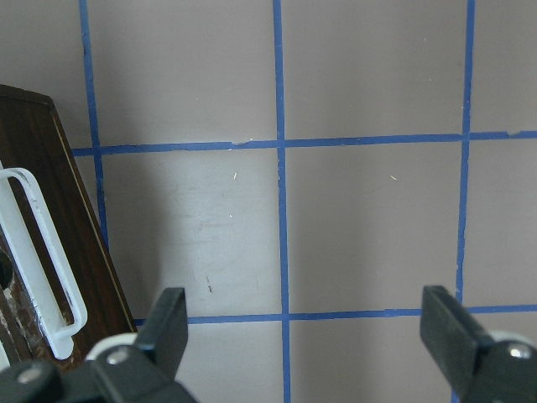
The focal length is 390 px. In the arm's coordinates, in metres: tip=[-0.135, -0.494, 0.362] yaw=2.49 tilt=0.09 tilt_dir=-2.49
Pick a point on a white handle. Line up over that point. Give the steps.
White handle: pixel (59, 333)
Where the gripper would land: (284, 197)
Error right in the image ≈ -0.215 m
Error up in the image ≈ -0.105 m
Image right, in the arm's axes = (cos(yaw), sin(yaw)) = (cos(2.49), sin(2.49)) = (-0.795, 0.606)
Image up, in the arm's axes = (-sin(yaw), cos(yaw)) = (-0.606, -0.795)
Move = error right × image right + error up × image up = -0.215 × (-0.795, 0.606) + (-0.105) × (-0.606, -0.795) = (0.235, -0.047) m
Goal = tip + move = (-0.135, -0.494) + (0.235, -0.047) = (0.100, -0.541) m
Length of the move = √(0.235² + (-0.047)²) = 0.240 m
Lined up to begin with (within 0.02 m)? 0.240 ≥ 0.02, so no
